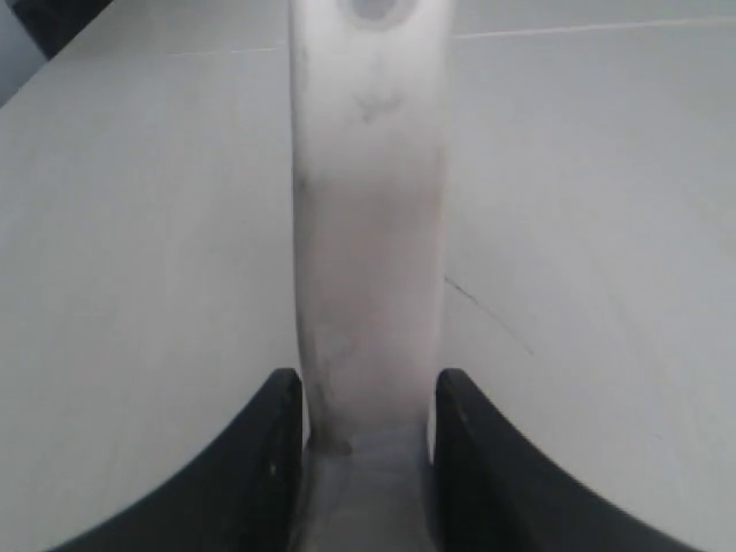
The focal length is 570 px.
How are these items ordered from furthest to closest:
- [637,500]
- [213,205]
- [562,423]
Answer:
[213,205], [562,423], [637,500]

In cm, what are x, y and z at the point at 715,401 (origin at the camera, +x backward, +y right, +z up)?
(-22.8, 13.9, -5.9)

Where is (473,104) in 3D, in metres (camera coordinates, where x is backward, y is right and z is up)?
(-0.442, 0.083, 0.117)

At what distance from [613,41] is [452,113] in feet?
0.664

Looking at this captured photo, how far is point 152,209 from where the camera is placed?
35.4cm

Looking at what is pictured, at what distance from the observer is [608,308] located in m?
0.270

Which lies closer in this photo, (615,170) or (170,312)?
(170,312)

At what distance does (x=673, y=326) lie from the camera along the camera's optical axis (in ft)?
0.852

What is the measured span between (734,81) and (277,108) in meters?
0.359

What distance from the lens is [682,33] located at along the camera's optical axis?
1.729 ft

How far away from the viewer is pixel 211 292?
0.294 metres

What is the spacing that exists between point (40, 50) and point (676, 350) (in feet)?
3.771

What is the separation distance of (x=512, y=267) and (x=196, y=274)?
168 millimetres

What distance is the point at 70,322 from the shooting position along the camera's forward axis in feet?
0.931

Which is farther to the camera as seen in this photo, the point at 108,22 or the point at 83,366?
the point at 108,22

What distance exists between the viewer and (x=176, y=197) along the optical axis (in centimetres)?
36.4

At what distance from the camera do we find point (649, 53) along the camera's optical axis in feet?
1.630

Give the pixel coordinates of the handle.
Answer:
[368, 230]
